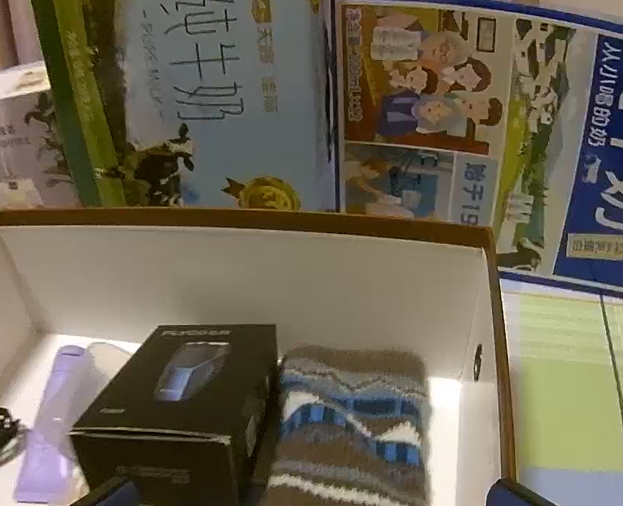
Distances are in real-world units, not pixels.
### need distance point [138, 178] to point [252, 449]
Roughly 25.1 centimeters in a straight line.

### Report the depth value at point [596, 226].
I'd estimate 38.4 centimeters.

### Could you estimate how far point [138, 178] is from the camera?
It's 40.8 centimeters away.

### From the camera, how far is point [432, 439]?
Roughly 29.9 centimeters.

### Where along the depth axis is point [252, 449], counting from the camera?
Looks like 24.3 centimeters.

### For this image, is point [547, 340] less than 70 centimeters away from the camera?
yep

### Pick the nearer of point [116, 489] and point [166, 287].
The closer one is point [116, 489].

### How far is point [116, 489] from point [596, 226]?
~39.6 centimeters

